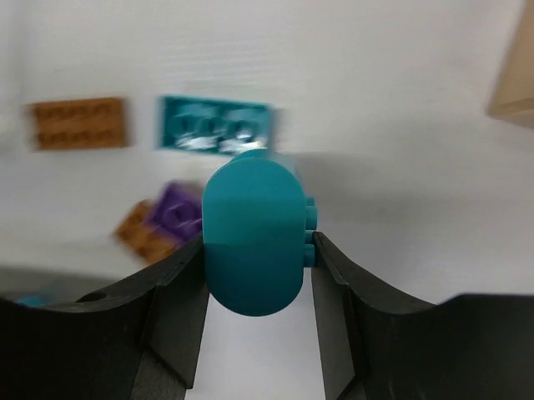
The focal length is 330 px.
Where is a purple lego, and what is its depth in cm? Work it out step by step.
Pixel: (177, 212)
Edge pixels: (167, 234), (192, 195)
Apparent size = √((192 − 167)² + (234 − 195)²) = 46 px
Real size ≈ 3.0 cm
Depth = focal length × real size / apparent size = 330 × 3.0 / 46 = 21.5 cm
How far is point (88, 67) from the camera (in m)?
0.219
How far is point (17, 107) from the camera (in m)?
0.229
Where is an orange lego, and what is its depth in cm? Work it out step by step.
Pixel: (92, 122)
Edge pixels: (76, 100), (79, 148)
Apparent size = √((79 − 76)² + (148 − 100)²) = 48 px
Real size ≈ 3.2 cm
Depth = focal length × real size / apparent size = 330 × 3.2 / 48 = 22.0 cm
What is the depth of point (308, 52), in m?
0.202
